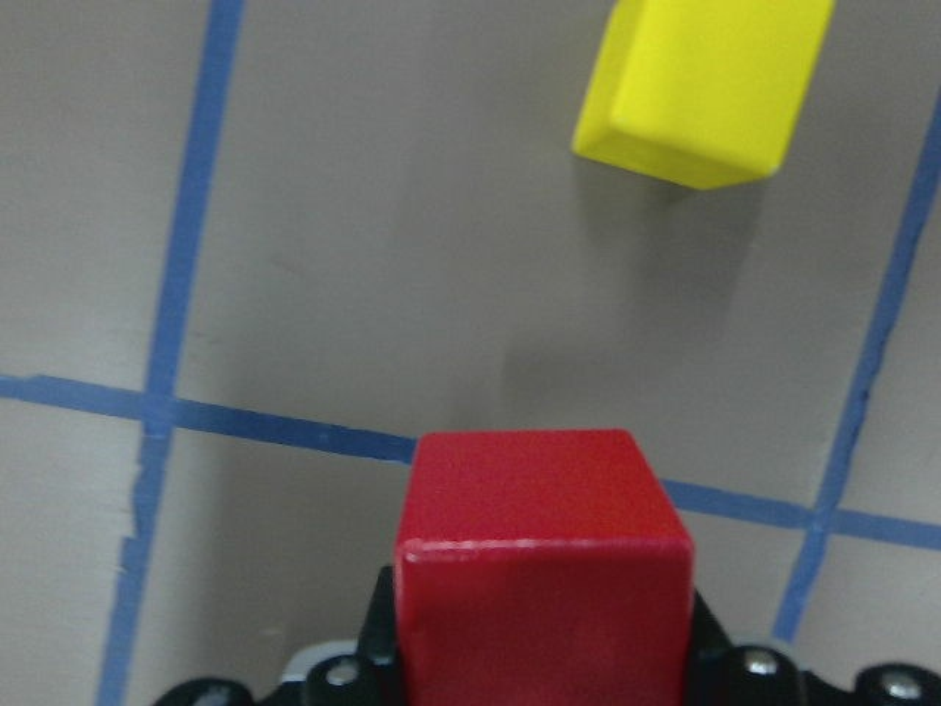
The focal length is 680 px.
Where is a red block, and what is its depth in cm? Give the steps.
Pixel: (544, 547)
Endpoints: (396, 568), (691, 568)
Size in pixels = 691 - 396 = 295 px
True size ≈ 4.8 cm
Depth = focal length × true size / size in pixels = 680 × 4.8 / 295 = 11.1 cm
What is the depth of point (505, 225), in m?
0.23
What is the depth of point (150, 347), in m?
0.23
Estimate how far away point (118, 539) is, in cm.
23.3
